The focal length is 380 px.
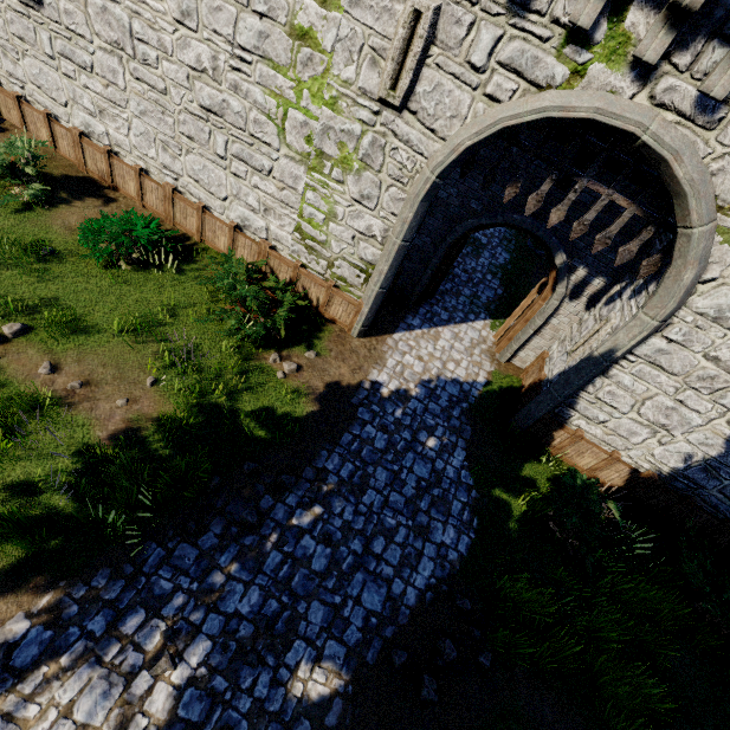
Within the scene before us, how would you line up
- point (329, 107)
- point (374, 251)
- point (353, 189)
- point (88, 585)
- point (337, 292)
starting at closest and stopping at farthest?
point (88, 585)
point (329, 107)
point (353, 189)
point (374, 251)
point (337, 292)

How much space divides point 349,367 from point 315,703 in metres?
6.32

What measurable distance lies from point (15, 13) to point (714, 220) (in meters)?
15.2

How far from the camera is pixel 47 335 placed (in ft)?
24.5

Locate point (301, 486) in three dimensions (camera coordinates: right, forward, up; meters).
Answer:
(-1.23, 7.30, -2.33)

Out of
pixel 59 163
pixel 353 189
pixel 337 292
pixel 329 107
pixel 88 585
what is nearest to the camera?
pixel 88 585

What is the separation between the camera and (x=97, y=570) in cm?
553

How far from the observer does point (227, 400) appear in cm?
790

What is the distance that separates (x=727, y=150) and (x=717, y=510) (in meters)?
8.33

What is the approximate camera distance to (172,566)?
5.87 m

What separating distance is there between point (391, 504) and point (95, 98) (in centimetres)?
1203

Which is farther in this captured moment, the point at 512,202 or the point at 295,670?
the point at 512,202

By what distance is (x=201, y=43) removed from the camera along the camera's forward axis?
7.50 m

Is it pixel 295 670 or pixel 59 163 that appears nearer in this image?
pixel 295 670

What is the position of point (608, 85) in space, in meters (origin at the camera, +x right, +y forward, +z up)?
(3.57, 5.50, 4.09)

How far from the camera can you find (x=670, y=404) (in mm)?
8059

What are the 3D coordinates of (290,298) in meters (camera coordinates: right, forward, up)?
(-1.83, 9.28, 1.64)

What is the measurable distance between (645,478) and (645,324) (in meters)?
4.41

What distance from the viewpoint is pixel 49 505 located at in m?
5.81

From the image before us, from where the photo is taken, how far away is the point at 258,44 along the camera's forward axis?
7.09 meters

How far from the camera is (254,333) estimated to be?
8379mm

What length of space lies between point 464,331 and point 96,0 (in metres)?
11.8
